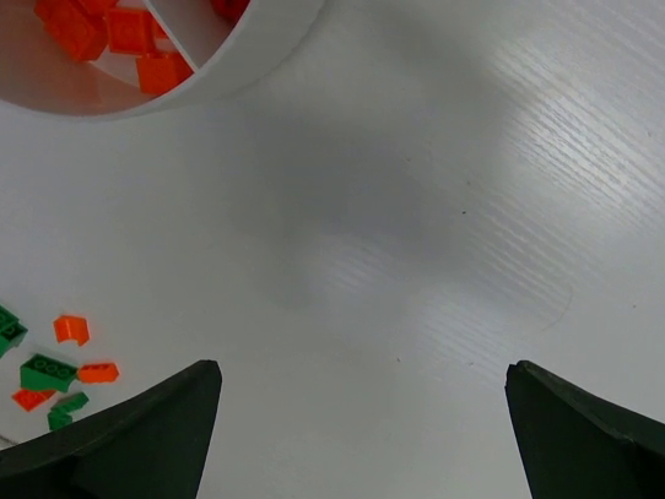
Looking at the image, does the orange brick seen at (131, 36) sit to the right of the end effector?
No
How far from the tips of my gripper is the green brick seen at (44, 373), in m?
0.263 meters
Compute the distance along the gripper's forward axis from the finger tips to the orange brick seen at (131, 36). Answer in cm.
12.1 centimeters
